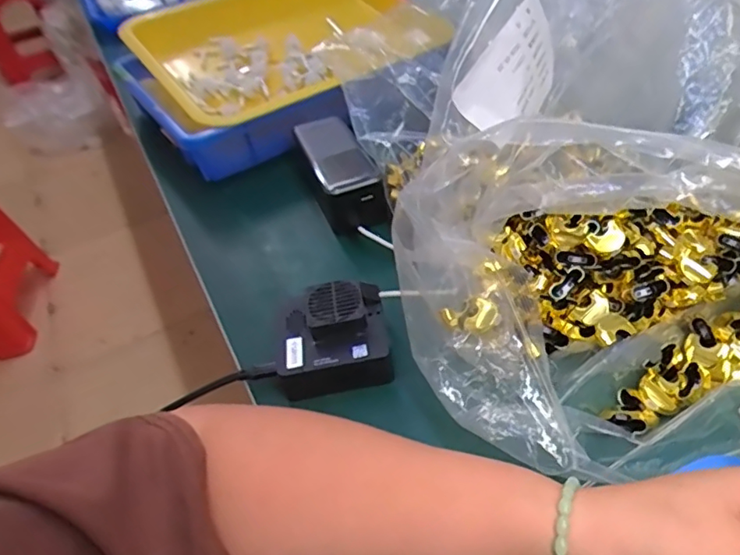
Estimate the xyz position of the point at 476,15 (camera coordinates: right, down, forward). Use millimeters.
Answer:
(72, -175, 358)

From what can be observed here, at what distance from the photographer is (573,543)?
21.5 cm

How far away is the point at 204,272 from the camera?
1.782 feet

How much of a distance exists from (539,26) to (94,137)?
204.6 cm

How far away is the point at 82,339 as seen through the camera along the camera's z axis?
142.6 centimetres

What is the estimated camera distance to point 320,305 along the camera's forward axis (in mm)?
392

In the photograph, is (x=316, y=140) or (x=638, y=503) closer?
(x=638, y=503)

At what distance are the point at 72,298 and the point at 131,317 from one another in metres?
0.236

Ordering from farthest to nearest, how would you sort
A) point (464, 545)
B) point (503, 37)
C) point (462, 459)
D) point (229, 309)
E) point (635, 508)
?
1. point (229, 309)
2. point (503, 37)
3. point (462, 459)
4. point (464, 545)
5. point (635, 508)

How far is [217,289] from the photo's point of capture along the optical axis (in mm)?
523

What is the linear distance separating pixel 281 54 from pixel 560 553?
1.985 feet

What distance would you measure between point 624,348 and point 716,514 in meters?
0.166

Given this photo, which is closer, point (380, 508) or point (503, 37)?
point (380, 508)

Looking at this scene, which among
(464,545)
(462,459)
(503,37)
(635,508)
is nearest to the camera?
(635,508)

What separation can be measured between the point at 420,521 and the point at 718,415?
200 millimetres

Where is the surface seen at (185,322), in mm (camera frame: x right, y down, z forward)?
(-466, 117, 1458)

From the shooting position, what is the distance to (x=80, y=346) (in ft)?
4.621

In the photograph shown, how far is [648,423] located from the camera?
321 millimetres

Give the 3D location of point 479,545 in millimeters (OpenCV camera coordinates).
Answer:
(48, 118, 231)

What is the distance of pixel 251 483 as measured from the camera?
277 millimetres

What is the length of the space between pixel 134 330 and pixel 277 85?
0.975 metres

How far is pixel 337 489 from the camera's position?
265mm

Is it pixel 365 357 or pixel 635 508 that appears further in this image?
pixel 365 357
